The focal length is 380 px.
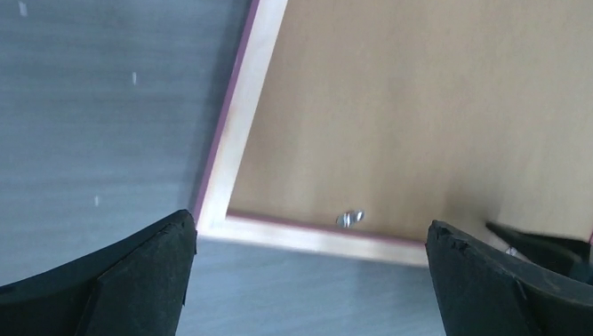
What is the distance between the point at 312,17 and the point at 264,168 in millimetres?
102

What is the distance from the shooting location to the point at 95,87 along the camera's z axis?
0.700 ft

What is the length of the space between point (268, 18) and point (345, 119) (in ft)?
0.276

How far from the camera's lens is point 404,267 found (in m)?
0.326

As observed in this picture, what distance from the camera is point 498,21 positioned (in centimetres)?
29.7

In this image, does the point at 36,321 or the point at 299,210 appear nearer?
the point at 36,321

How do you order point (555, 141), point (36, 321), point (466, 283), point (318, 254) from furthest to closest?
point (555, 141) > point (318, 254) > point (466, 283) > point (36, 321)

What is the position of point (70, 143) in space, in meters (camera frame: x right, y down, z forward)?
(-0.122, -0.013, 0.215)

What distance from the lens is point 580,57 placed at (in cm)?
34.2

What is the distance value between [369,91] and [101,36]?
0.168 m

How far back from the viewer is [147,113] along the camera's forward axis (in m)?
0.225

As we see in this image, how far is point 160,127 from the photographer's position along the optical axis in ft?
0.754

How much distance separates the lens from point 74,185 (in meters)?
0.221

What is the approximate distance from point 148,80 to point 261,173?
88mm

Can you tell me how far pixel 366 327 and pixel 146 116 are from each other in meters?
0.247

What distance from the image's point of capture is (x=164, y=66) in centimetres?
22.3

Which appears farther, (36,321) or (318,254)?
(318,254)

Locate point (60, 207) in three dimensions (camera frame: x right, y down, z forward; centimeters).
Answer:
(-13.1, 2.2, 22.1)

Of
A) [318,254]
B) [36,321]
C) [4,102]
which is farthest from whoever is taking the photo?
[318,254]

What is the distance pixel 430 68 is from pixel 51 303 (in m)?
0.278

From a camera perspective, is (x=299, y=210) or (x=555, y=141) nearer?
(x=299, y=210)

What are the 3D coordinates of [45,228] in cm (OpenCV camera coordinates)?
(-14.0, 3.4, 22.1)

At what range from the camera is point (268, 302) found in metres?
0.285
